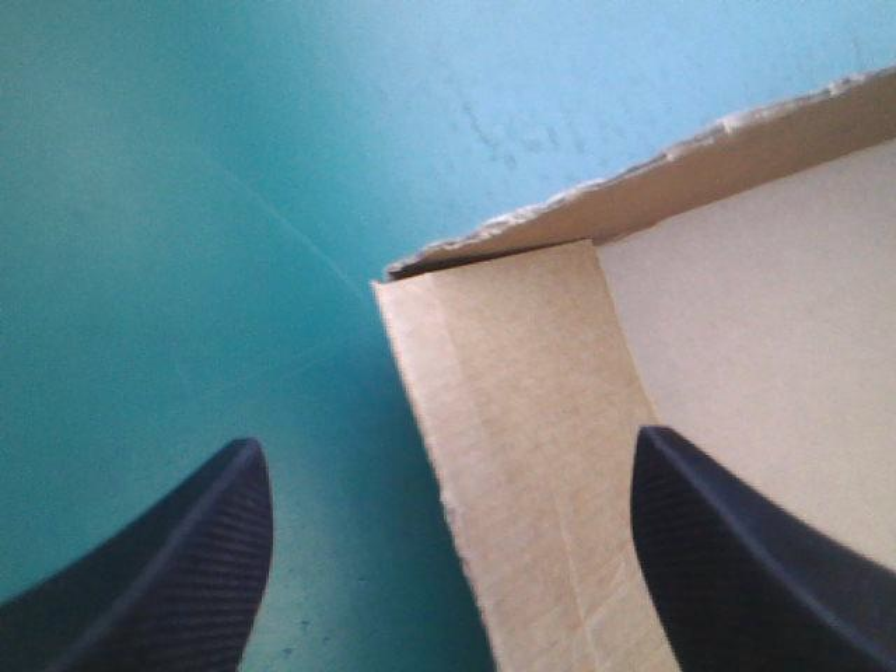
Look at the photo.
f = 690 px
### what is distance of the box near <704, 293> to the camera
Roughly is fine. Reply in plain English.
Looking through the camera, the box near <704, 293> is about 0.27 meters away.

### Is the gripper currently to the right of the box near <704, 293>, so that it must move left?
no

